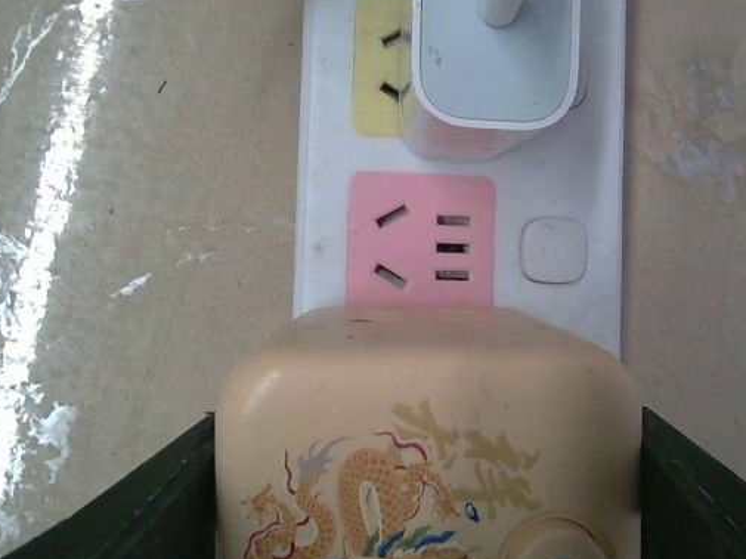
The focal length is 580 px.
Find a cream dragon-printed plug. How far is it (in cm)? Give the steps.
Location: (412, 454)
Opposite edges: (217, 455), (638, 455)
Apparent size = 638 − 217 = 421 px
Physical size ≈ 5.6 cm
Distance = focal length × physical size / apparent size = 580 × 5.6 / 421 = 7.7 cm
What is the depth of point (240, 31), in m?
0.169
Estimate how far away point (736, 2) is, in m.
0.199
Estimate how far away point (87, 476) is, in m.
0.153
